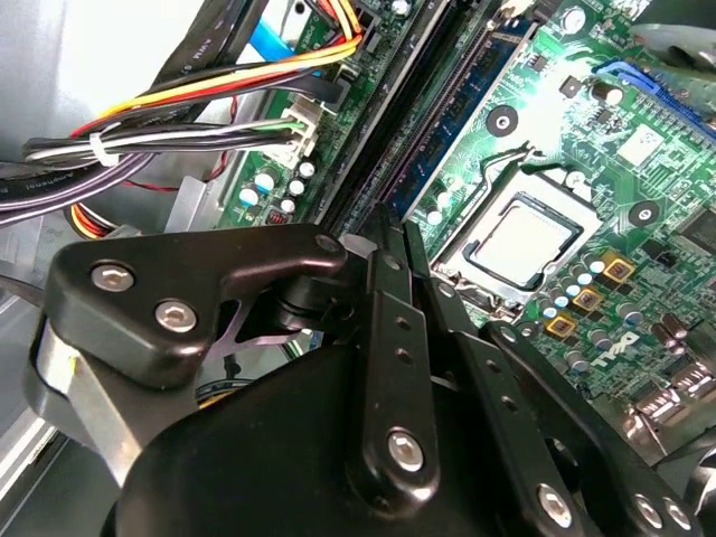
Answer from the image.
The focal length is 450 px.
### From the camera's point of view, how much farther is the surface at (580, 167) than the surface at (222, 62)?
Roughly 57 millimeters farther from the camera.

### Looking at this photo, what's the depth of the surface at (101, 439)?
Approximately 69 millimeters.

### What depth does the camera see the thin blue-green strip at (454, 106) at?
It's roughly 163 millimeters from the lens.

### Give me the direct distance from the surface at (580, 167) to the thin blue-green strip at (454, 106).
Estimated: 58 millimeters.

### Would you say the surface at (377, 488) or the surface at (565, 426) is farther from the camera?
The surface at (565, 426) is further.

